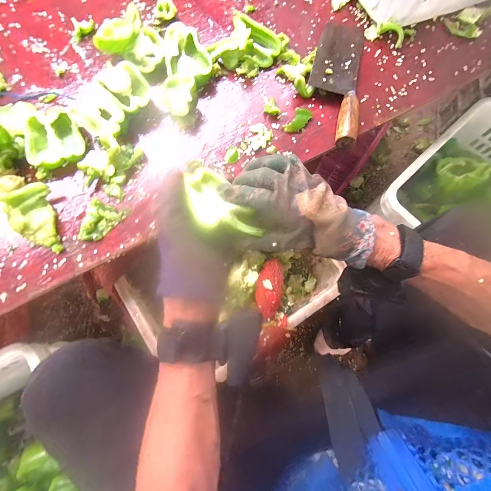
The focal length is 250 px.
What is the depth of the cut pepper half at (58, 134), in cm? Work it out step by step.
Edge pixels: (55, 107), (55, 169)
Physical size ~ 10.2 cm
Size in the image = 169 - 107 = 62 px
Distance = focal length * physical size / size in the image = 250 * 10.2 / 62 = 41.1 cm
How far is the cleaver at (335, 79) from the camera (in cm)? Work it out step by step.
Edge pixels: (343, 24), (337, 147)
Physical size ~ 20.9 cm
Size in the image = sqrt((343 - 337)**2 + (147 - 24)**2) = 123 px
Distance = focal length * physical size / size in the image = 250 * 20.9 / 123 = 42.5 cm
